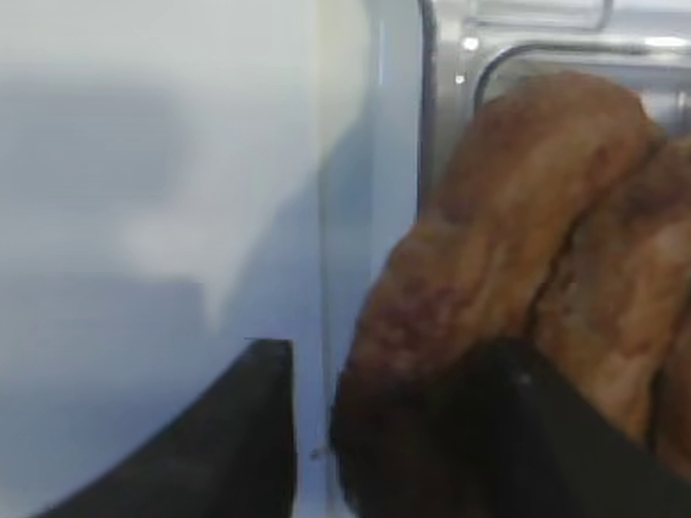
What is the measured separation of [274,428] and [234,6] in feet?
0.313

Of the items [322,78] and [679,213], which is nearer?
[679,213]

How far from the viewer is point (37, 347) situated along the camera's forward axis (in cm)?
19.4

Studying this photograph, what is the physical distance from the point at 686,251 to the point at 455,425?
1.65 inches

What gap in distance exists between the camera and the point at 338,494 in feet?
0.663

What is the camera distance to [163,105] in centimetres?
17.6

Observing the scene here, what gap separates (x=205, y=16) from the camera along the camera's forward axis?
0.170 m

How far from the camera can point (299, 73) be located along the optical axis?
0.567 ft

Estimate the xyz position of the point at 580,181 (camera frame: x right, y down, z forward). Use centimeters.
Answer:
(3.3, -1.1, 11.8)

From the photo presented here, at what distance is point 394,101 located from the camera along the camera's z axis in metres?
0.173

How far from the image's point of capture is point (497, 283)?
4.40 inches

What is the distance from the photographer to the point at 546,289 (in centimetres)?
12.1

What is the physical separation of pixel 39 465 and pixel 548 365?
13.8cm

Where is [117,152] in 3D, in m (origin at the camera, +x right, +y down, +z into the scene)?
(-0.047, -0.022, 0.180)

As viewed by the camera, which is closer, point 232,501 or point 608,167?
point 232,501

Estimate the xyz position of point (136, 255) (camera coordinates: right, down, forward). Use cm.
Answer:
(-4.4, -0.1, 18.6)

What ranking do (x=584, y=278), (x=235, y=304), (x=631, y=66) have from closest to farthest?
(x=584, y=278) < (x=631, y=66) < (x=235, y=304)

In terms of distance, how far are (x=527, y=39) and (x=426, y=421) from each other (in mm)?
84

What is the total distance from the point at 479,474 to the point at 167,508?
5.6 centimetres

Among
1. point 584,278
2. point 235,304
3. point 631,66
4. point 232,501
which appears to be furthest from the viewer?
point 235,304

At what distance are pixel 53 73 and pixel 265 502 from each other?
0.357 ft

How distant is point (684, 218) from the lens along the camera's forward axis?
123mm

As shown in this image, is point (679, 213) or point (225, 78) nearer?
point (679, 213)
